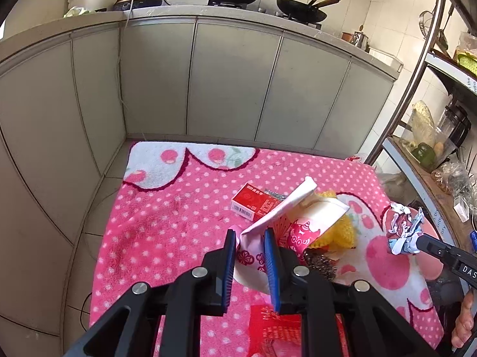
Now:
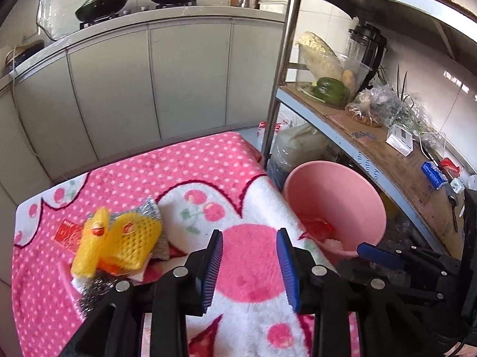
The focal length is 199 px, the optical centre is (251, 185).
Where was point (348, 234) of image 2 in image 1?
hidden
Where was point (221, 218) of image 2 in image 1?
[372, 228]
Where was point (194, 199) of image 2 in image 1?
[355, 208]
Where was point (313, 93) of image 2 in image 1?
[412, 152]
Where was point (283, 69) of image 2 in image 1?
[395, 124]
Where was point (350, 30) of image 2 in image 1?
[446, 107]
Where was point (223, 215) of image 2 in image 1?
[373, 226]
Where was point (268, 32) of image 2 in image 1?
[377, 81]
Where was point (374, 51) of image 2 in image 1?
[460, 132]
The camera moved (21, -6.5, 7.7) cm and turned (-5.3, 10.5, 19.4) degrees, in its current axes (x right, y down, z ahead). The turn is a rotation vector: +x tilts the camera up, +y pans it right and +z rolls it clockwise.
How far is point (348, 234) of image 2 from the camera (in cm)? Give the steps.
In image 1: hidden, so can't triangulate
Estimated depth ≈ 45.6 cm
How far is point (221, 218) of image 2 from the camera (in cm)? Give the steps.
In image 1: (372, 228)
Lens distortion: too large to triangulate
Estimated depth ≈ 26.7 cm
